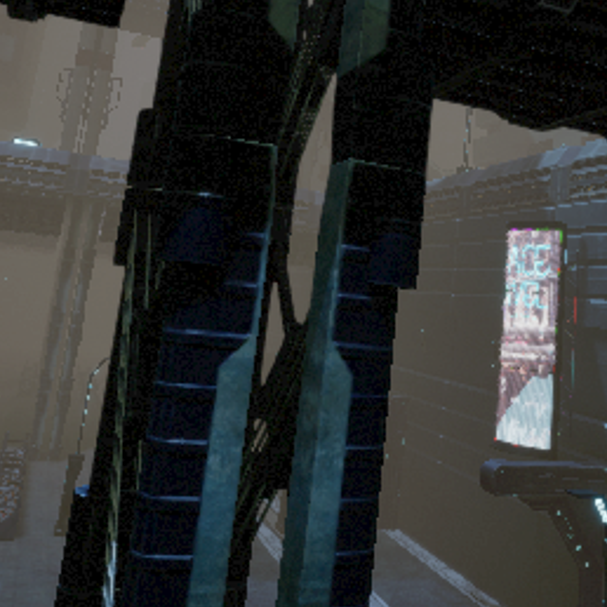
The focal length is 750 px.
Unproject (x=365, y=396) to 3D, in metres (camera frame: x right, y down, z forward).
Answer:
(0.35, 0.44, 4.07)

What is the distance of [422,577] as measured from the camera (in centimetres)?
2628

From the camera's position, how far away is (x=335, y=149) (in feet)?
13.8

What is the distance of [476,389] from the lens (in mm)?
26504

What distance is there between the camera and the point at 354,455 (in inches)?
160

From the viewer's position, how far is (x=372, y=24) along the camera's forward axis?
397 cm

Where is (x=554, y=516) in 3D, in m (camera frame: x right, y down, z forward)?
(6.27, 4.99, 19.43)

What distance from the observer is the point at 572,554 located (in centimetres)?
1968

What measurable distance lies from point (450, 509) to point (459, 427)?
2910mm

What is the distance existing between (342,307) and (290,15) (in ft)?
5.15

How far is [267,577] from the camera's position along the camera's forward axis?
82.8ft

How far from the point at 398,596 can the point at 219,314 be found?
2257cm

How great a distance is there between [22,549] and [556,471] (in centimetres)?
1651

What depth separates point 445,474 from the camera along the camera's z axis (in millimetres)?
28019

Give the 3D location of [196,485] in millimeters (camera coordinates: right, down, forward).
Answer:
(-469, 794, 3823)

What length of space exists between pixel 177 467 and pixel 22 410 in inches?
1947

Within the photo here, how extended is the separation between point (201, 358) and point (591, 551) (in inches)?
728

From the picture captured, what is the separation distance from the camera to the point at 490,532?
25.5 m
